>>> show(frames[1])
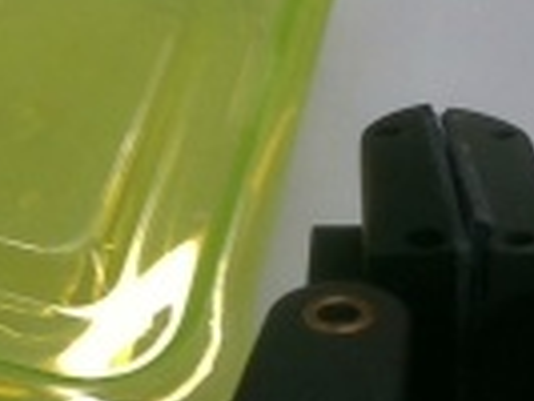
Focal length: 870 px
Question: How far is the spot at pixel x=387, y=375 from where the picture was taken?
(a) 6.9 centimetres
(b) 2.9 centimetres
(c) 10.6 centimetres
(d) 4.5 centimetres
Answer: a

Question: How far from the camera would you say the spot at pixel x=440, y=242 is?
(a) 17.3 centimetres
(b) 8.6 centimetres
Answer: b

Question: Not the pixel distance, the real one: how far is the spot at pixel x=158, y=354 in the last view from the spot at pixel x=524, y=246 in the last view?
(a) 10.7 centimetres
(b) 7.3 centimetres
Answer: a

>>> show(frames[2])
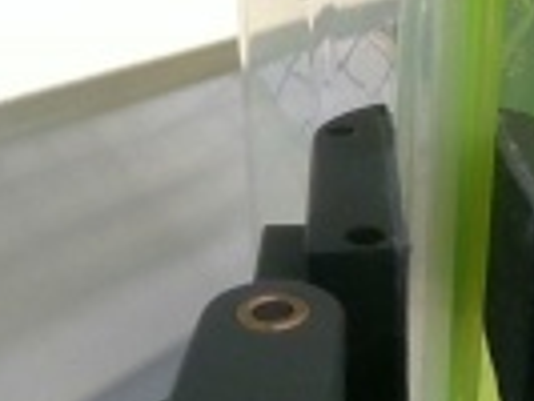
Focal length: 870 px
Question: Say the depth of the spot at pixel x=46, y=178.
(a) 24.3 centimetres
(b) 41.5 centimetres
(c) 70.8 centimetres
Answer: b

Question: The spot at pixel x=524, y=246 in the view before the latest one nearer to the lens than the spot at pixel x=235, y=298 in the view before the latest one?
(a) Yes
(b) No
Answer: a

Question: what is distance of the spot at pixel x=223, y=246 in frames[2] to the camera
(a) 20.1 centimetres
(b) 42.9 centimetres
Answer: b

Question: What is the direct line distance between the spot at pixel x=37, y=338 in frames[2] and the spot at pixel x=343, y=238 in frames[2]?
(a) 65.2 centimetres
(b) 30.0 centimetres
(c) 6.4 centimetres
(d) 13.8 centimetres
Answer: b

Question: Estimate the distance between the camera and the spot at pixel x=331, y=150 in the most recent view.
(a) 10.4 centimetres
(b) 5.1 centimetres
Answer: a

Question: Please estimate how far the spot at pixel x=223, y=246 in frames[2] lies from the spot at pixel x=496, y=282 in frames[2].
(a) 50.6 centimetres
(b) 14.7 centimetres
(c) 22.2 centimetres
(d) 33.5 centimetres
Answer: d

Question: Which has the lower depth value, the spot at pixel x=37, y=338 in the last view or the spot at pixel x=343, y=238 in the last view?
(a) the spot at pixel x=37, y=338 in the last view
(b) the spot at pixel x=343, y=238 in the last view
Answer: b

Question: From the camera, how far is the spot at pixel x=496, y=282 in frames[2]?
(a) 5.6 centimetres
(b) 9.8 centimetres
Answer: b

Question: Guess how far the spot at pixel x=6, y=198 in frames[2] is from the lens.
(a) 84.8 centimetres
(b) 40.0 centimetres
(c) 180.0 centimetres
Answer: b

